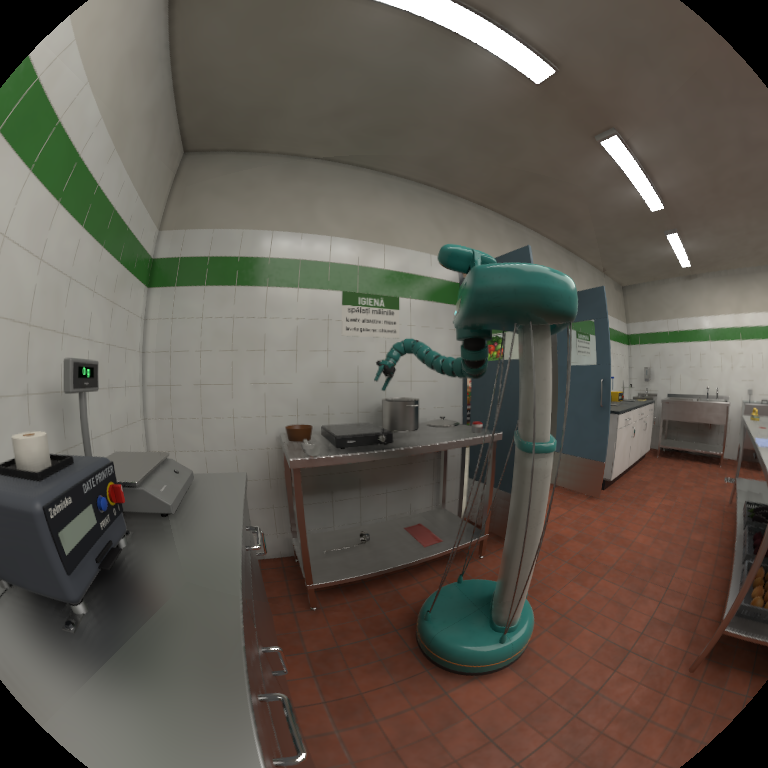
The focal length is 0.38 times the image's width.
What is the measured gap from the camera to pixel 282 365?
1.700 metres

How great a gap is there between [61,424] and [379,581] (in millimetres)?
1776

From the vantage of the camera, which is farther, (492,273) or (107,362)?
(107,362)

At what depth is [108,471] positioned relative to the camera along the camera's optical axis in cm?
36.9

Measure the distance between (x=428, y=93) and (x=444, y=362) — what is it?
1627 millimetres

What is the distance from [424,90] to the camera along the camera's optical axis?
106.6 centimetres

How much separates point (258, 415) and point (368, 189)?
5.955 ft

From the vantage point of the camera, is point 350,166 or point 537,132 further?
point 350,166

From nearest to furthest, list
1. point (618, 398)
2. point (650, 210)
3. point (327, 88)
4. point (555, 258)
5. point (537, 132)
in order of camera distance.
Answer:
point (327, 88)
point (537, 132)
point (650, 210)
point (555, 258)
point (618, 398)

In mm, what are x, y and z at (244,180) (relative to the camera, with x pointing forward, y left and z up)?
(1517, 966, 1409)

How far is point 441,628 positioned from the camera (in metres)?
0.893

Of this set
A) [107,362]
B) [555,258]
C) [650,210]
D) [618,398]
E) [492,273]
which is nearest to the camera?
[492,273]

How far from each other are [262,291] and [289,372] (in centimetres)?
53.5

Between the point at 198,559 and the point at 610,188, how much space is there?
131.97 inches

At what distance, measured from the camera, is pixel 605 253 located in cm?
286.5

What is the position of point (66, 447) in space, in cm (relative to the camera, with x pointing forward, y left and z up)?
(55.8, 109.8, -22.0)

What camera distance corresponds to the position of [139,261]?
3.700 feet

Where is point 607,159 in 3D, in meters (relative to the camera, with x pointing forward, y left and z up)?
(1.278, -1.704, 1.712)

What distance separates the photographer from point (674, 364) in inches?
121.79

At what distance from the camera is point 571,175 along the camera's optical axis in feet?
5.313

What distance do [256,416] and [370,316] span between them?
98.1cm

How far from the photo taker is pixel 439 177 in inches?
78.04

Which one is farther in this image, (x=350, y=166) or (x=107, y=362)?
(x=350, y=166)
